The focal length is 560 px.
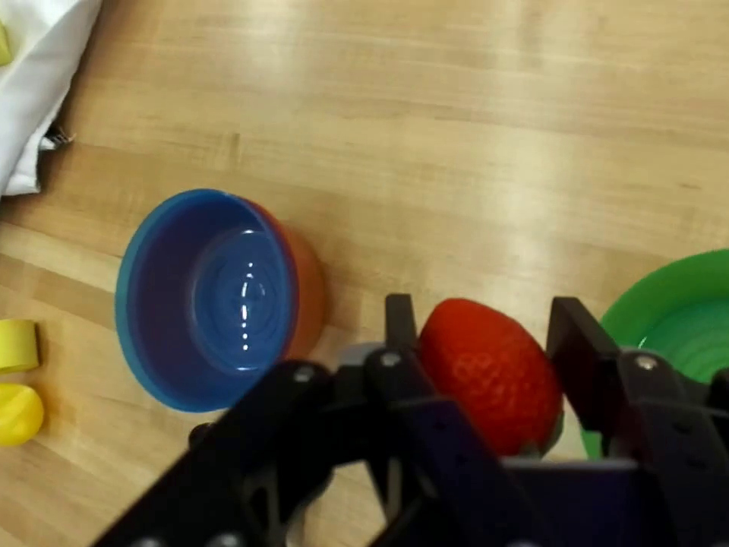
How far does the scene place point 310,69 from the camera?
0.354 m

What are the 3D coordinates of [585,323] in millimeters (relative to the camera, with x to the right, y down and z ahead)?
(59, 13, 145)

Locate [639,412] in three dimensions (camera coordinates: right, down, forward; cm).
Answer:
(4.9, 2.5, 9.7)

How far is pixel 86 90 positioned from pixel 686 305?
1.460 feet

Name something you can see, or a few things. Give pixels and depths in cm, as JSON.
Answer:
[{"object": "orange bowl", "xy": [307, 292], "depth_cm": 30.0}, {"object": "blue bowl", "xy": [146, 304], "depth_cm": 33.7}]

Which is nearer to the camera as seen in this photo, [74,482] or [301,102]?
[301,102]

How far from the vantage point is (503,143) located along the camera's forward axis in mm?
295

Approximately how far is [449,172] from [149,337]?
0.199m

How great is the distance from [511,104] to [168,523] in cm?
27.0

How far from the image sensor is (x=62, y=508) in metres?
0.428

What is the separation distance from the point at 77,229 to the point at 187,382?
196 millimetres

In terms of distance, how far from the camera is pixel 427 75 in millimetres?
317

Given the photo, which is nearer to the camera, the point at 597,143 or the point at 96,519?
the point at 597,143

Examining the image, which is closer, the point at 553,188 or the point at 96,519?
the point at 553,188

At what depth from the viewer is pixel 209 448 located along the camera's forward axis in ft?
0.312

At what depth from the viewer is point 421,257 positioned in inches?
12.26

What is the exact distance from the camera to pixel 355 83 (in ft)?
1.110

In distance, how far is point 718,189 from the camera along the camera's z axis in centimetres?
24.9
